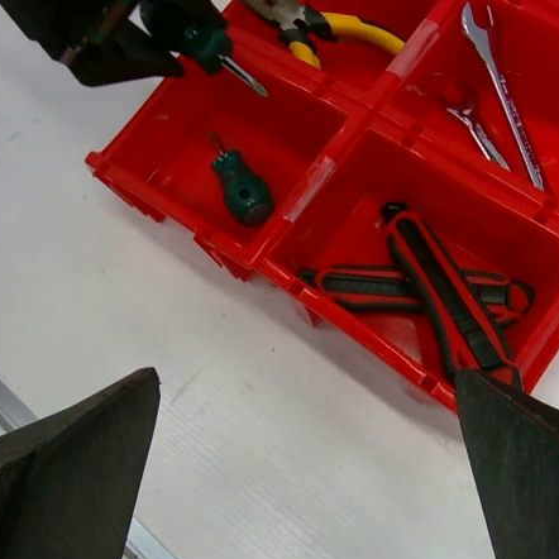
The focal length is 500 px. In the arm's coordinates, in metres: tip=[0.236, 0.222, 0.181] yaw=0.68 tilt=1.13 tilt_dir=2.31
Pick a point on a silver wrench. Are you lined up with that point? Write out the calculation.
Silver wrench: at (477, 34)
Spot straight below the gripper: (343, 424)
Offset right in the image: about 0.098 m
Offset up in the image: about 0.236 m
Image right, in the arm's axes = (cos(yaw), sin(yaw)) = (cos(0.68), sin(0.68)) = (0.778, 0.629)
Image up, in the arm's axes = (-sin(yaw), cos(yaw)) = (-0.629, 0.778)
Move = offset right * image right + offset up * image up = 0.098 * (0.778, 0.629) + 0.236 * (-0.629, 0.778) = (-0.072, 0.245) m
Target = tip + move = (0.236, 0.222) + (-0.072, 0.245) = (0.164, 0.467) m
Length of the move = sqrt((-0.072)^2 + 0.245^2) = 0.255 m
Lined up (within 0.02 m)? 0.255 >= 0.02, so no
